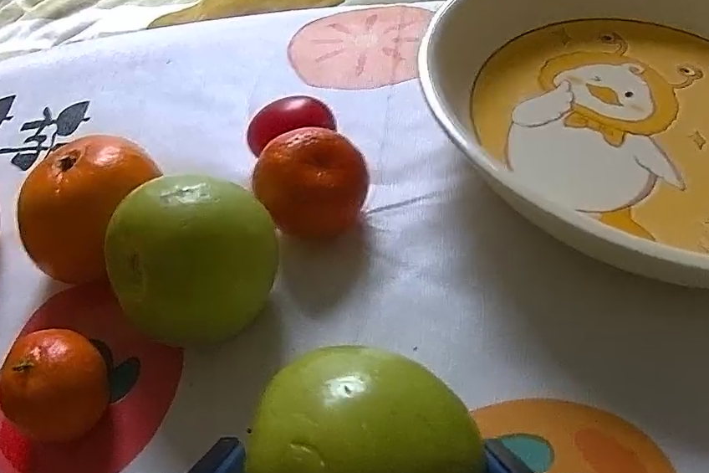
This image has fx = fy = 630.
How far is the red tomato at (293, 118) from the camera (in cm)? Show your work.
Actual size ≈ 3.4 cm
Opposite edges: (246, 134), (327, 107)
Size in the image = √((327 − 246)² + (134 − 107)²) = 85 px
Depth = focal length × actual size / size in the image = 630 × 3.4 / 85 = 25.2 cm
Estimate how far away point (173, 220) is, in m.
0.17
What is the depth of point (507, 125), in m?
0.24
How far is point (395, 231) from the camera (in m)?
0.22
